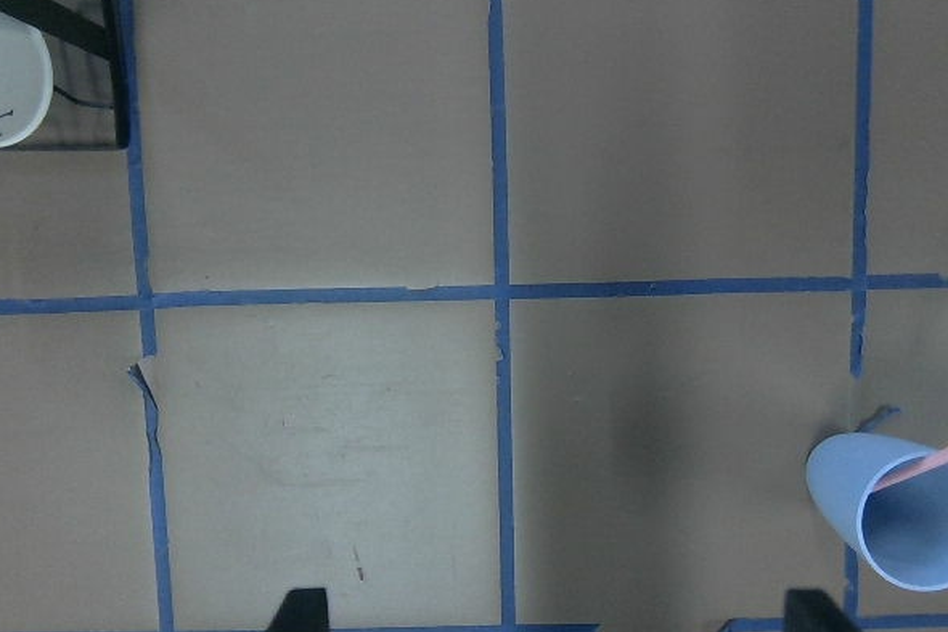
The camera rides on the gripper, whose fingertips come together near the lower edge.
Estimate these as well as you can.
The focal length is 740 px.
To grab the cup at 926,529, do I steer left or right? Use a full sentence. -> In this image, the cup at 926,529 sits on the gripper's right.
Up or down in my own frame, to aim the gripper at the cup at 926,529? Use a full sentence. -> In the gripper's own frame, the vertical direction toward the cup at 926,529 is down.
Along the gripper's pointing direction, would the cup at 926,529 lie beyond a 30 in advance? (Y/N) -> N
